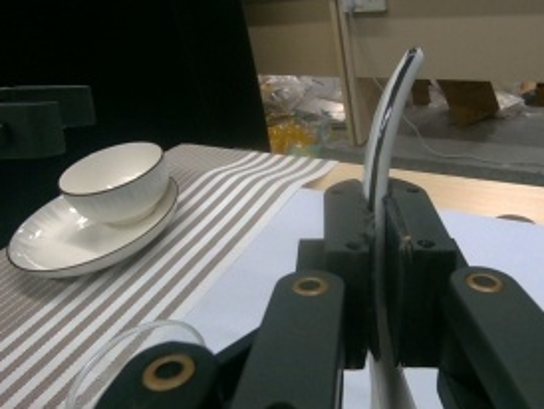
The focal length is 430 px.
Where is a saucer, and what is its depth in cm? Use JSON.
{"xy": [64, 247], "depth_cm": 47.9}
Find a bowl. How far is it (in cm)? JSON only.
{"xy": [104, 199], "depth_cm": 44.1}
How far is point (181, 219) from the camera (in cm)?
50.3
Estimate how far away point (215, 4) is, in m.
1.32
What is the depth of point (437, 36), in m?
1.58
